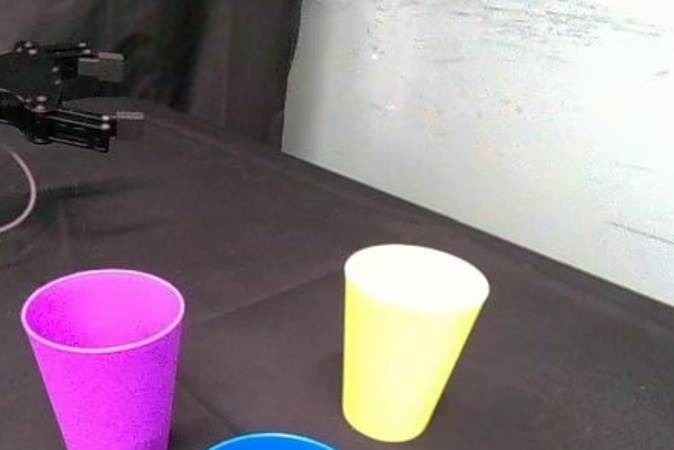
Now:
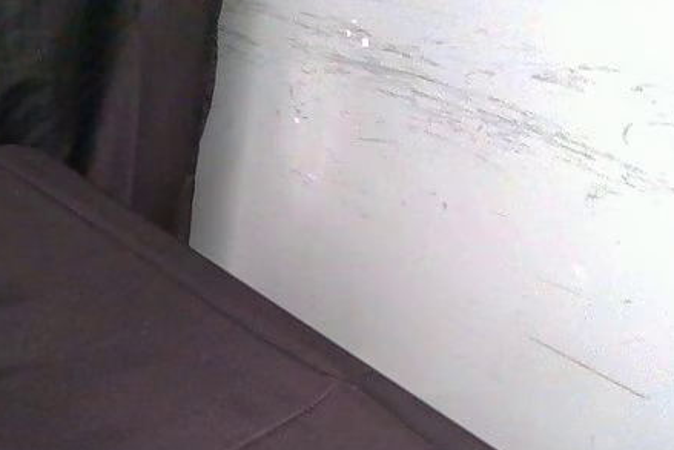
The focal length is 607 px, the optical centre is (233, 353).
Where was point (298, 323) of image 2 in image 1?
[389, 196]
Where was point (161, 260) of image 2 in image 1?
[265, 161]
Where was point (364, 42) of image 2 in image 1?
out of view
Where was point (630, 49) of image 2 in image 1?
out of view
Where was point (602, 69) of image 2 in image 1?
out of view
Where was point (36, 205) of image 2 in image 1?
[152, 130]
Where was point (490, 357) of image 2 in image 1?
[568, 248]
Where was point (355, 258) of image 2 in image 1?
[434, 177]
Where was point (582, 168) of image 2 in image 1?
[650, 48]
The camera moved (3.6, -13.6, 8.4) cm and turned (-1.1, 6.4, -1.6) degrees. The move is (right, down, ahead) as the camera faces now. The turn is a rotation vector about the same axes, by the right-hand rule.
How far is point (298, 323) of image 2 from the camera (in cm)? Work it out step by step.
Match in image 1: (389, 196)
Lens distortion: small
With the camera's turn undone = (389, 196) rotated by (1.1, -6.4, 1.6) degrees = (323, 191)
Disparity in y = 191 - 323 = -132 px
Pixels from centre = 191 - 353 = -162 px
Depth = (focal length * move down - pixels from centre * move ahead) / disparity = (607 * (-13.6) - (-162) * 8.4) / (-132) = (-8255.2 - (-1360.8)) / (-132) = -6894.4 / (-132) = 52.2 cm
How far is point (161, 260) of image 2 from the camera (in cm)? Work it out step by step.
Match in image 1: (265, 161)
Lens distortion: small
With the camera's turn undone = (265, 161) rotated by (1.1, -6.4, 1.6) degrees = (203, 148)
Disparity in y = 148 - 260 = -112 px
Pixels from centre = 148 - 353 = -205 px
Depth = (focal length * move down - pixels from centre * move ahead) / disparity = (607 * (-13.6) - (-205) * 8.4) / (-112) = (-8255.2 - (-1722)) / (-112) = -6533.2 / (-112) = 58.3 cm
